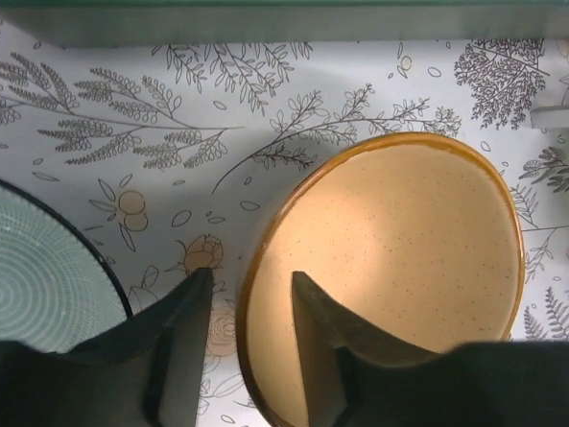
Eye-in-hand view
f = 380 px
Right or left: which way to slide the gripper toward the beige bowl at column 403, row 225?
right

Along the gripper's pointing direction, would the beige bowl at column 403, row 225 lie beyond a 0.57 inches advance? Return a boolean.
true

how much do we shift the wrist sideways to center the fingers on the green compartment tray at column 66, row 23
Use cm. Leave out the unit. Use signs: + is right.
-4.9

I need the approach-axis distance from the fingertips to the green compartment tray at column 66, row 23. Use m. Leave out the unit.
0.024

